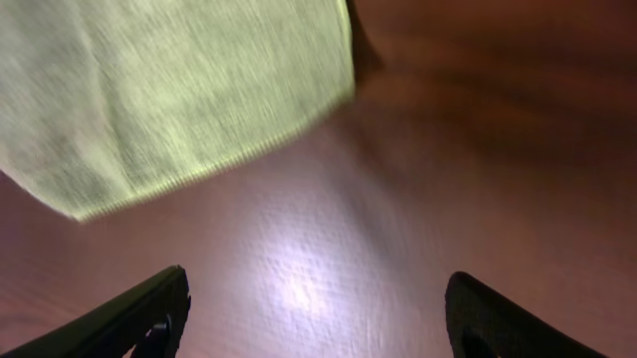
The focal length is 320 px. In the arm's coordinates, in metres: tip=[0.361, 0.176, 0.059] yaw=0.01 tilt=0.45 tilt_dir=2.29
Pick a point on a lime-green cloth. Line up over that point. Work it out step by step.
Lime-green cloth: pixel (157, 89)
Going straight down, the gripper lands at: (357, 237)
Error right in the picture ≈ -0.118 m
Error up in the picture ≈ 0.078 m
Picture right, in the arm's axes = (cos(yaw), sin(yaw)) = (cos(0.01), sin(0.01)) = (1.000, 0.010)
Picture up, in the arm's axes = (-sin(yaw), cos(yaw)) = (-0.010, 1.000)
Move = error right × picture right + error up × picture up = -0.118 × (1.000, 0.010) + 0.078 × (-0.010, 1.000) = (-0.119, 0.077) m
Target = tip + move = (0.361, 0.176) + (-0.119, 0.077) = (0.242, 0.253) m
Distance to move = √((-0.119)² + 0.077²) = 0.142 m
Lined up already (within 0.02 m)? 0.142 ≥ 0.02, so no
